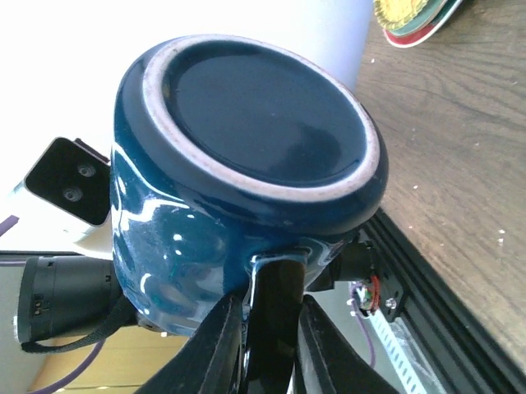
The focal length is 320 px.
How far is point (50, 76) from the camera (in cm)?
60.6
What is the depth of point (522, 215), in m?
0.278
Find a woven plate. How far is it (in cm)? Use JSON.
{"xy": [393, 14], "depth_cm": 42.1}
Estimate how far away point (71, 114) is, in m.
0.642
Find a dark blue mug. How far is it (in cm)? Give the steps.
Position in the image: (249, 162)
Edges: (112, 185), (385, 185)
Size in the image = 385 - 112 = 273 px
True size ≈ 7.6 cm
Depth = focal length × true size / size in the image = 320 × 7.6 / 273 = 8.9 cm
